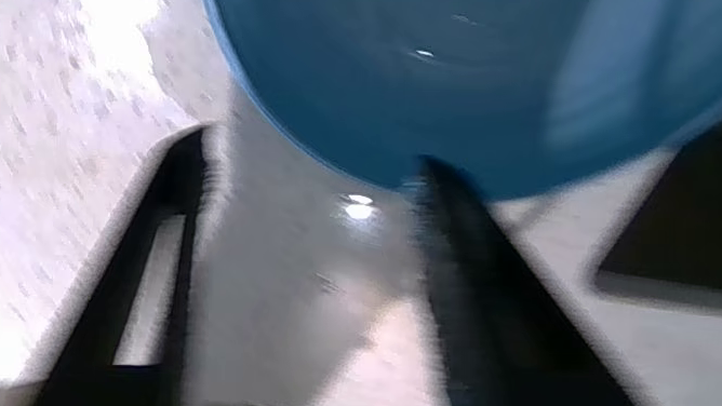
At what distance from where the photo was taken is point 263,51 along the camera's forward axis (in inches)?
8.28

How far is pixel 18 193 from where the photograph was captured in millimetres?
221

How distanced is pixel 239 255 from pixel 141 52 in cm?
9.2

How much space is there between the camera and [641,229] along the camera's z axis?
1.091ft

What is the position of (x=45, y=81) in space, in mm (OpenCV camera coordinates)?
(-96, -37, 202)

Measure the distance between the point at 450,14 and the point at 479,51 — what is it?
0.060 feet

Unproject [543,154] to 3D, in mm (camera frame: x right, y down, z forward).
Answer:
(64, -18, 267)

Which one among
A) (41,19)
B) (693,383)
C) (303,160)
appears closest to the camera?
(41,19)

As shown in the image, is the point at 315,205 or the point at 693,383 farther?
the point at 693,383

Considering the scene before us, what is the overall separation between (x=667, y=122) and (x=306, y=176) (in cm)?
12.9

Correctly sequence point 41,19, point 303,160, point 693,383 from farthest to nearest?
point 693,383 > point 303,160 > point 41,19

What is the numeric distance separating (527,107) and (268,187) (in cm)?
9.6

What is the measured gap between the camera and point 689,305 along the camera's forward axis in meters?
0.376

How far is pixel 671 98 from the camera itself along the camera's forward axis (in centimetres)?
26.7

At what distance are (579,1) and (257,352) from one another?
0.185 metres

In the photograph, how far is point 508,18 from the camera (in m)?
0.243

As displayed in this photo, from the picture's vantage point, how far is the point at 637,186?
0.313 meters

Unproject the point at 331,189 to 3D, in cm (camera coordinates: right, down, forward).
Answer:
(-1.2, -0.5, 26.3)

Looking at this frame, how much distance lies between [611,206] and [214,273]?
17.0 centimetres

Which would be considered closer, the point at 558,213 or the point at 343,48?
the point at 343,48

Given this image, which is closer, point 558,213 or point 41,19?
point 41,19

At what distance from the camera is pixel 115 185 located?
23.1 cm

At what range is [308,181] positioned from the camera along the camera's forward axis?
0.845ft
